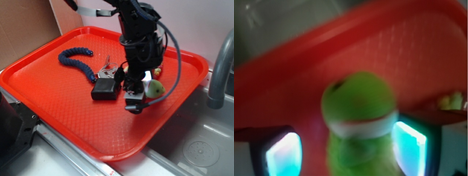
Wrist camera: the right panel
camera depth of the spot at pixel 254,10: 11 centimeters
